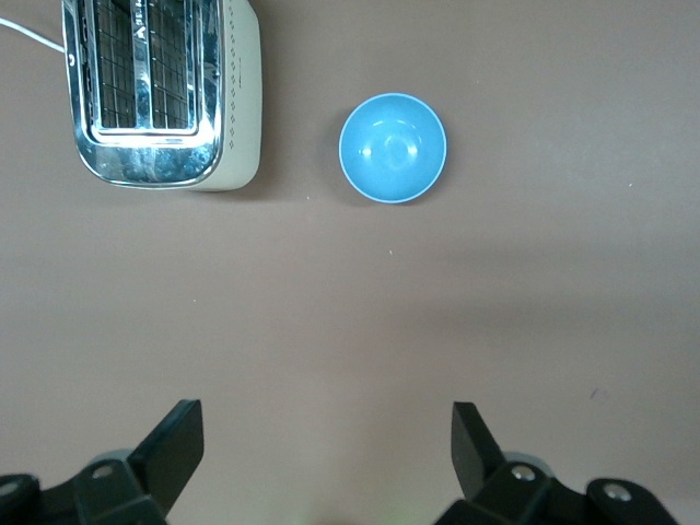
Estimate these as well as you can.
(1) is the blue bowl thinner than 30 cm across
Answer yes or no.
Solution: Yes
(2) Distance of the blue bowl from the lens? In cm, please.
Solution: Around 57 cm
